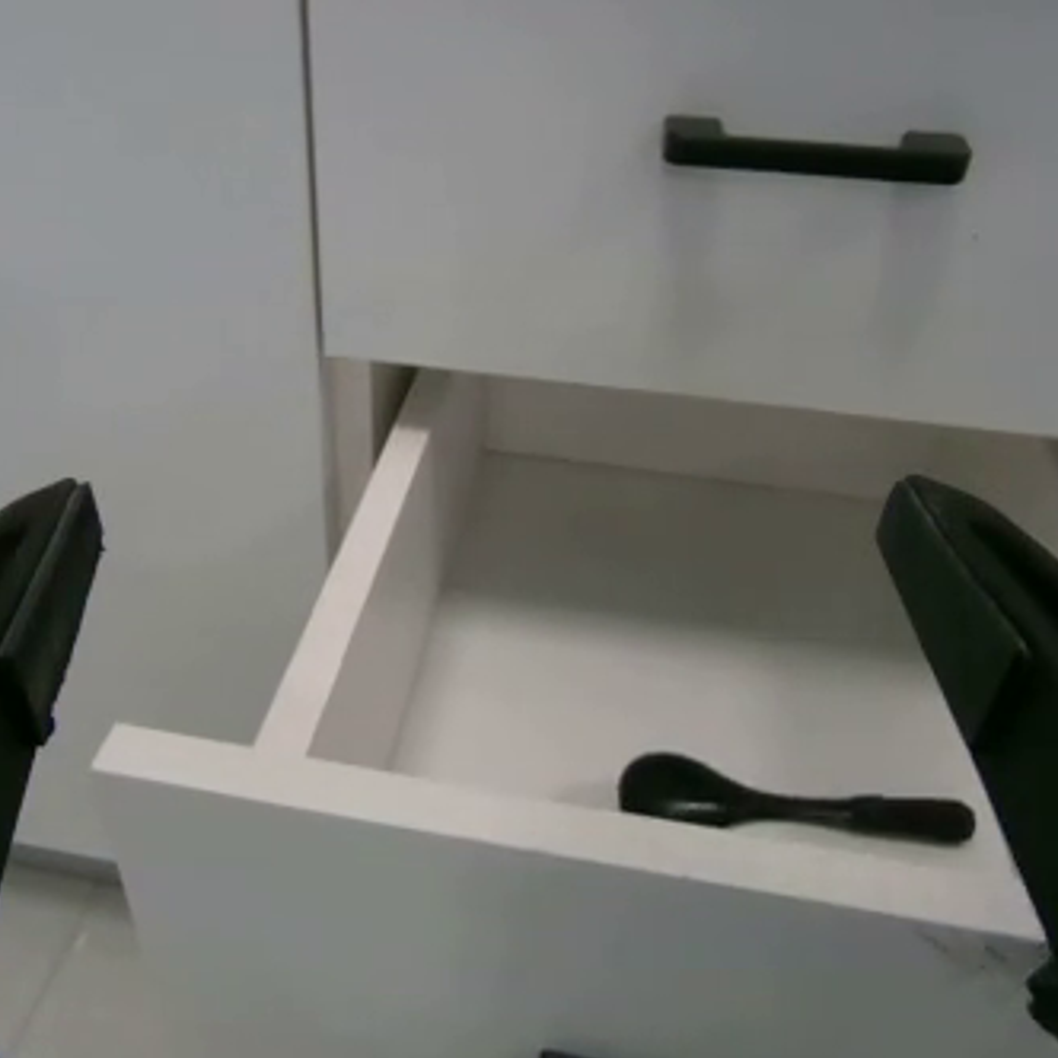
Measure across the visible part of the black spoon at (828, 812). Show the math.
Actual span ≈ 16.0 cm
Edge pixels: (620, 778), (968, 836)
Span in the image = √((968 − 620)² + (836 − 778)²) = 353 px
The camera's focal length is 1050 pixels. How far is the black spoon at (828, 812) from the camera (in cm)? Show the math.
Distance = focal length × actual span ÷ span in the image = 1050 × 16.0 ÷ 353 = 47.6 cm
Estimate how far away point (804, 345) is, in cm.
42.1
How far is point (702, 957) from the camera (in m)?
0.294
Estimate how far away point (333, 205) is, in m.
0.421
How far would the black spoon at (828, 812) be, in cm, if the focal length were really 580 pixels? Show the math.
Distance = focal length × actual span ÷ span in the image = 580 × 16.0 ÷ 353 = 26.3 cm
